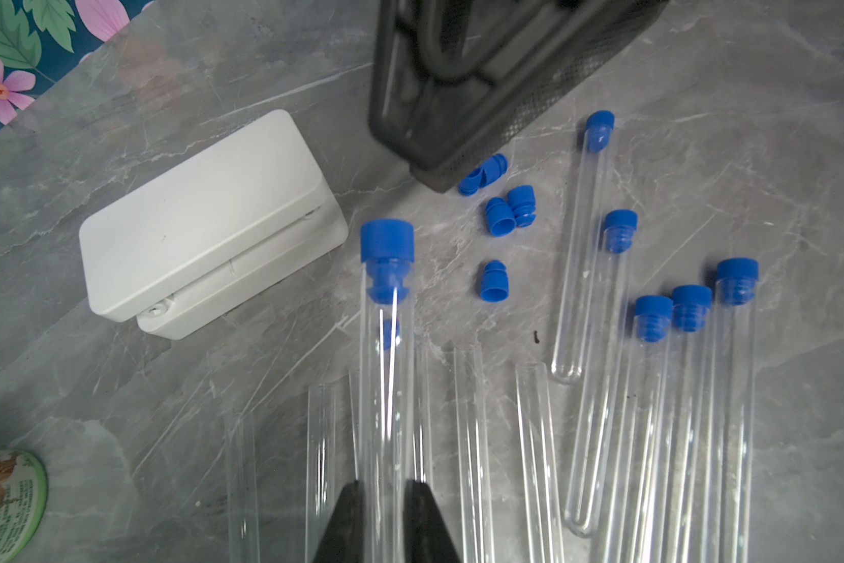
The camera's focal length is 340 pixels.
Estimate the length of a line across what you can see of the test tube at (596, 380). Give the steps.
True span ~ 16.1 cm
Opposite edges: (577, 534), (619, 210)
Apparent span = sqrt((619 - 577)**2 + (534 - 210)**2) = 327 px
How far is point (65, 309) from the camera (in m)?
0.25
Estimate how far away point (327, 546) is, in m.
0.07
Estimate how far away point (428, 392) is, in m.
0.19
